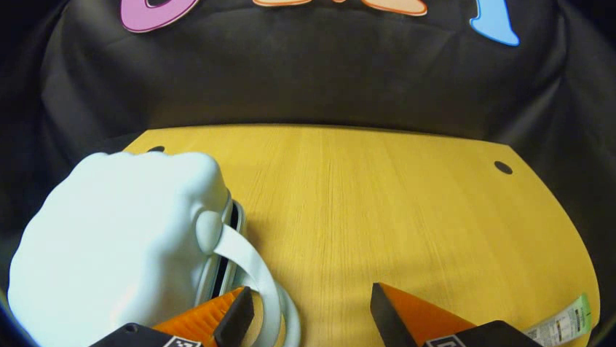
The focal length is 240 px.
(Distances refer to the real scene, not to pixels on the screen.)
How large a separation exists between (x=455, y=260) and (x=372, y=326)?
157 millimetres

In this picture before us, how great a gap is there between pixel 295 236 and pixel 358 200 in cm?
12.1

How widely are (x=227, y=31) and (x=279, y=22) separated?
110mm

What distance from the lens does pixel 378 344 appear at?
172mm

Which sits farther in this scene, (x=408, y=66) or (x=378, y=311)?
(x=408, y=66)

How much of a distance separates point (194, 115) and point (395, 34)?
528mm

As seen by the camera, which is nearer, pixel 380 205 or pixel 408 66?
pixel 380 205

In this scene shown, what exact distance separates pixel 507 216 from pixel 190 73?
29.60 inches

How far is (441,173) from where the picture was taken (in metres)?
0.41

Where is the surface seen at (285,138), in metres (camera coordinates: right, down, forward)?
(-0.051, -0.090, 0.515)

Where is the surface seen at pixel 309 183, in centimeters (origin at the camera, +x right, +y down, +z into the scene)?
(0.3, 1.9, 38.9)

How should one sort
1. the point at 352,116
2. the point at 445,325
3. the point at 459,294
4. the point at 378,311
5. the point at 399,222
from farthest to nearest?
the point at 352,116 > the point at 399,222 > the point at 459,294 > the point at 378,311 > the point at 445,325

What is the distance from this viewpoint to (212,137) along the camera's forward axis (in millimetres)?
525

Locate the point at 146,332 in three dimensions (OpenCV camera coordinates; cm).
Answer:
(-7.4, 7.8, 6.1)

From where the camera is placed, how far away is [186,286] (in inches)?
5.20

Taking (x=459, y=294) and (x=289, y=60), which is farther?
(x=289, y=60)

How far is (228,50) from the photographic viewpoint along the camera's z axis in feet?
1.38

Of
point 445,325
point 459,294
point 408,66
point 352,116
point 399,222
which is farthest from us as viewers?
point 352,116

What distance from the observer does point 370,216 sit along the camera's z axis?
12.90 inches

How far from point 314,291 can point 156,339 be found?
202 mm

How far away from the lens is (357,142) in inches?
19.72

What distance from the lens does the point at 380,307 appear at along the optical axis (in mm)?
124

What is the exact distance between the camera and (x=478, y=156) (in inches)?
18.72
